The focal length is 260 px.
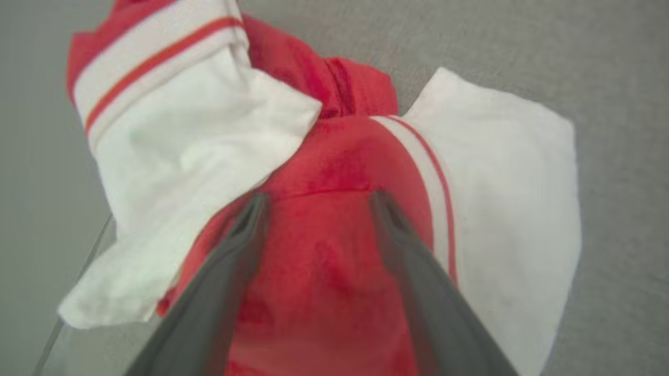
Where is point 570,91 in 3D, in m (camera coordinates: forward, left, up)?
(0.149, -0.145, 0.054)

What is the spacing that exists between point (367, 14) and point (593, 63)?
0.152 m

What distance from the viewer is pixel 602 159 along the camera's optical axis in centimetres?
13.7

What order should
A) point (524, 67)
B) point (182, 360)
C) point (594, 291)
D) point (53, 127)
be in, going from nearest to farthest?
1. point (182, 360)
2. point (594, 291)
3. point (524, 67)
4. point (53, 127)

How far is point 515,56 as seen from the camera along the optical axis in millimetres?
159

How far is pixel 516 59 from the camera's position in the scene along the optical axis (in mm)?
159

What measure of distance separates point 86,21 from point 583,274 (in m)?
0.527

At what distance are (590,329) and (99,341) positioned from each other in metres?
0.337

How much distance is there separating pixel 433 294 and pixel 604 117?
17.0 cm

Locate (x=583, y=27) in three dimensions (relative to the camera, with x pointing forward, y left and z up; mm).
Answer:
(159, -167, 102)

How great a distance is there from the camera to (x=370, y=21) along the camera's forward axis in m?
0.184

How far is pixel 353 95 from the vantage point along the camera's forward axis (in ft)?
0.514

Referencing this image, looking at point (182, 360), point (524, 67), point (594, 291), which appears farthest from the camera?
point (524, 67)

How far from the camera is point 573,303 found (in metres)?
0.125

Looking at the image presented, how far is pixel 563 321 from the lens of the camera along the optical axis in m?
0.123

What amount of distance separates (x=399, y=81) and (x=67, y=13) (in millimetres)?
399

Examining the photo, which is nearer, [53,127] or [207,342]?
[207,342]

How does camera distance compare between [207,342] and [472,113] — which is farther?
[472,113]

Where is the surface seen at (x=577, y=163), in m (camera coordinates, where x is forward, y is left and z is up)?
(0.139, -0.138, 0.009)

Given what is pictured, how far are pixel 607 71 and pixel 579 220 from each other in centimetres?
10.2

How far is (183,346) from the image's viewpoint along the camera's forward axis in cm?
5.3

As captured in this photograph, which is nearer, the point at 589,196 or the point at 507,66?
the point at 589,196

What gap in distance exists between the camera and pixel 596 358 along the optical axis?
0.118m
